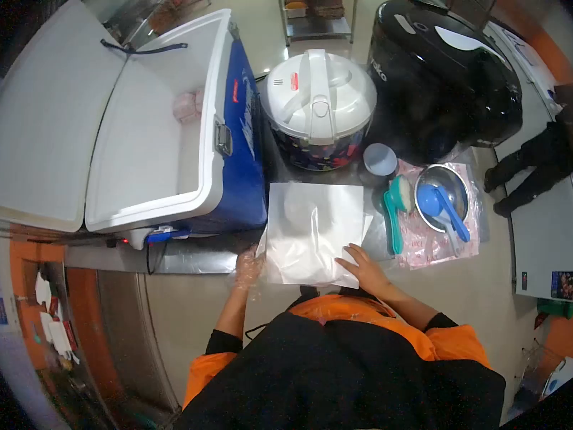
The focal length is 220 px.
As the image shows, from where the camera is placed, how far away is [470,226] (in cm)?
49.1

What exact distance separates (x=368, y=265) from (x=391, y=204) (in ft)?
0.578

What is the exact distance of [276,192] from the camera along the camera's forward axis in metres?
0.577

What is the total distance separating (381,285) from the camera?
1.451ft

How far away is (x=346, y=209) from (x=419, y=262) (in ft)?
0.833

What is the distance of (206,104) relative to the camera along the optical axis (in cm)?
27.8

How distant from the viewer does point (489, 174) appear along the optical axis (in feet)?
3.614

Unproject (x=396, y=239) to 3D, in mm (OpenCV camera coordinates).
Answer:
(287, 63, 521)

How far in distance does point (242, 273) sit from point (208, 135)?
0.335m

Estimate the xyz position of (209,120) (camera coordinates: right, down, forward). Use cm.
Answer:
(-10.8, -13.0, 27.0)

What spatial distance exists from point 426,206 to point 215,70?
574 mm

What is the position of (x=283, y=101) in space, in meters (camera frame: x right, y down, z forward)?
(-0.009, -0.219, 0.384)

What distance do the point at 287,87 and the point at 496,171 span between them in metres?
1.736

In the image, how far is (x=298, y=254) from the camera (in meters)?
0.557

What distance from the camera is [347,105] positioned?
37.3cm

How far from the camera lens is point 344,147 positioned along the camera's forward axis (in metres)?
0.460

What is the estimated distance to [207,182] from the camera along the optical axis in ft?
0.837
